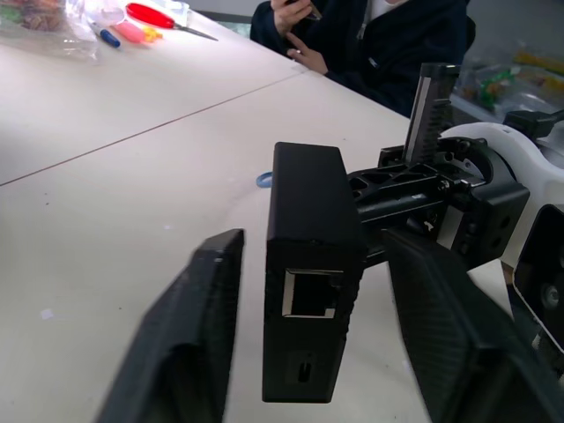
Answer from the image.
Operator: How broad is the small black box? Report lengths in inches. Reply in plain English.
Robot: 1 inch wide.
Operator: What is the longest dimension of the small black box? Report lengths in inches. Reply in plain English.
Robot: It's about 3 inches long.
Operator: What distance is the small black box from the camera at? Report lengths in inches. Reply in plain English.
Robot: Roughly 3 inches.
